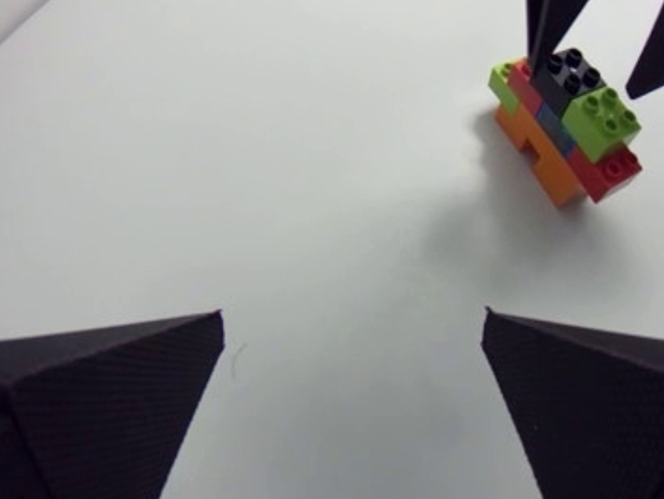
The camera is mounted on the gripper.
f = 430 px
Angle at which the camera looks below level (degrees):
69
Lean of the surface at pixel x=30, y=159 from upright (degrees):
90
